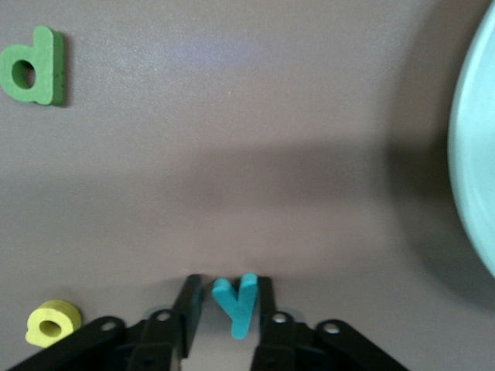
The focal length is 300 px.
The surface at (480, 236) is 2.8 centimetres above the work surface.
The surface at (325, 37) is 0.0 centimetres above the work surface.
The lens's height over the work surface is 14.2 centimetres.
